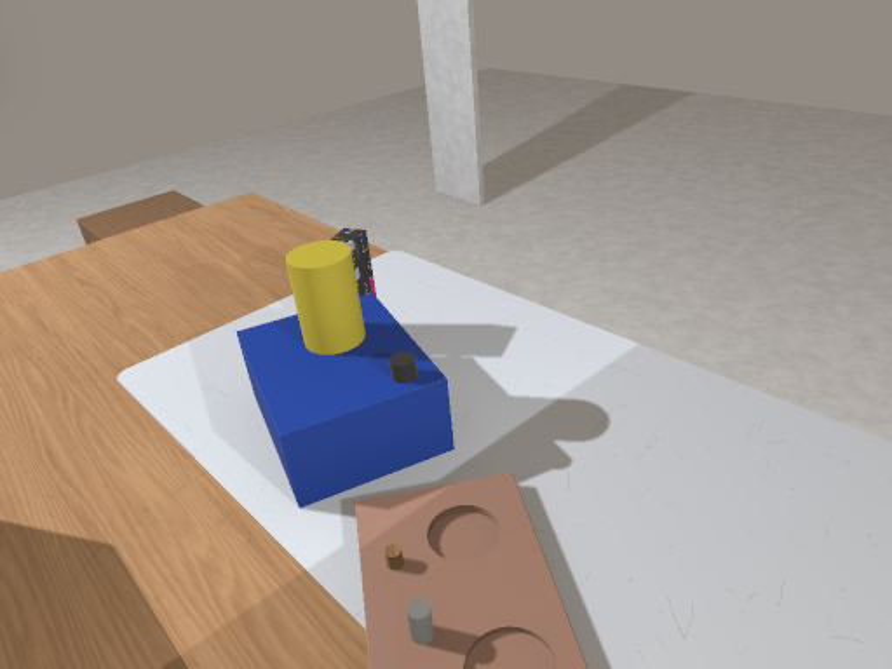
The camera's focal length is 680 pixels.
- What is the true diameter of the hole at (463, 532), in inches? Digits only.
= 1.7
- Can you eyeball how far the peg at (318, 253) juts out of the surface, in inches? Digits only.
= 2.7
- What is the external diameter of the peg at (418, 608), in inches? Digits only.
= 0.5
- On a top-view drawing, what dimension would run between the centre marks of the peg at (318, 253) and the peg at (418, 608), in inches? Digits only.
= 8.7
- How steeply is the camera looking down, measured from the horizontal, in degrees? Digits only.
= 31
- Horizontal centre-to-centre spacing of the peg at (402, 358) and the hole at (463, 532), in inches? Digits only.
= 3.8
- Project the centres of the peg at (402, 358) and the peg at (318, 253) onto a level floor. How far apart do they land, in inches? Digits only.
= 3.0
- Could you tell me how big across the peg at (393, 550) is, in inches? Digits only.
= 0.4
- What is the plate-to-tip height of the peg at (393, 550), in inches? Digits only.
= 0.4
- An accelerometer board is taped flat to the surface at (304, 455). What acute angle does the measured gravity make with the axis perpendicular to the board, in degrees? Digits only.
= 90
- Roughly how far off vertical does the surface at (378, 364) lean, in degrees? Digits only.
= 90
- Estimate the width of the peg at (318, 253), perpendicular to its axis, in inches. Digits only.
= 1.8
